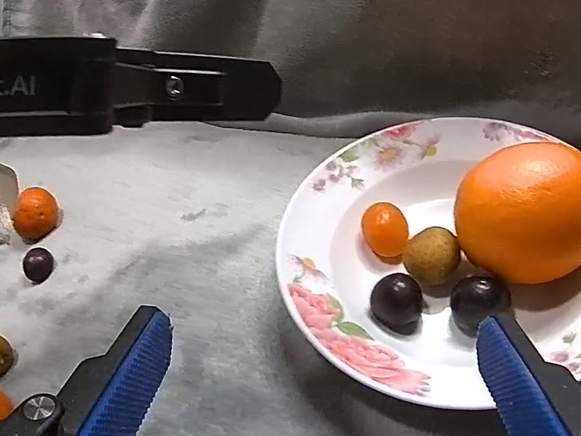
[request] To list the dark plum seen at 398,302 after the orange-coloured fruit seen at 534,205 when naming things across the image from one edge to the other, which edge, right or left, do you begin at? Return JSON.
[reply] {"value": "right"}
[request] If someone at the camera is told to take the leftmost of the two, which do they pick, the orange-coloured fruit seen at 534,205 or the small orange fruit seen at 38,212? Return JSON.
[reply] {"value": "the small orange fruit"}
[request] Would shoving the small orange fruit seen at 38,212 rightward bring it closer to the middle of the picture? Return JSON.
[reply] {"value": "yes"}
[request] If someone claimed the dark plum seen at 398,302 is larger than the orange-coloured fruit seen at 534,205, would they be in error? Return JSON.
[reply] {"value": "yes"}
[request] Placing a thin print of this photo face up on a lightbox and looking down, which side would the dark plum seen at 398,302 appear on: left or right? Return JSON.
[reply] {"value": "right"}
